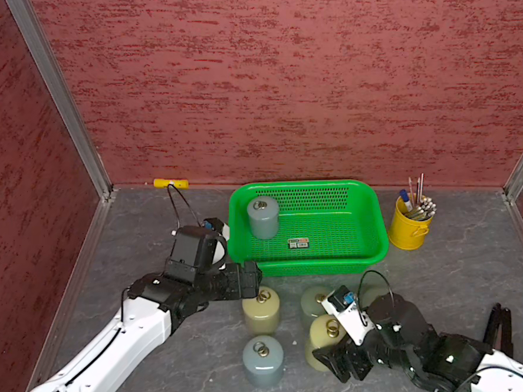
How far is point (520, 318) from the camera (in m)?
0.983
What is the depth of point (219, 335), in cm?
94.8
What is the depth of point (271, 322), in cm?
92.1
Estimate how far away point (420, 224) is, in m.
1.019
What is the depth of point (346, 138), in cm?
113.2
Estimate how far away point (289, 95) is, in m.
1.035
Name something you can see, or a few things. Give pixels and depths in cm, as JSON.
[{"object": "green plastic basket", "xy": [327, 227], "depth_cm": 114.4}, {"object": "yellow metal pencil bucket", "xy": [408, 233], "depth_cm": 104.8}]
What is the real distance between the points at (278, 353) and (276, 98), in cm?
59.7
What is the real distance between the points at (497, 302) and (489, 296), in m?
0.027
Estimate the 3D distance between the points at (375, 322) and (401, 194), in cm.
52.6
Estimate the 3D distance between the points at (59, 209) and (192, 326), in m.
0.439
